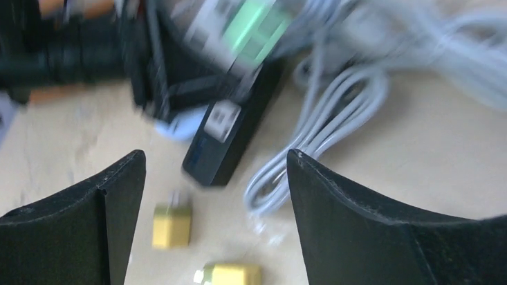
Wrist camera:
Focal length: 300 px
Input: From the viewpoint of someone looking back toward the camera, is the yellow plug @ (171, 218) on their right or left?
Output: right
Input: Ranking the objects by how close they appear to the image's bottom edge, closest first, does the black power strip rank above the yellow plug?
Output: no
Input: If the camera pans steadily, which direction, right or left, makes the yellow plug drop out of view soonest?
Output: right
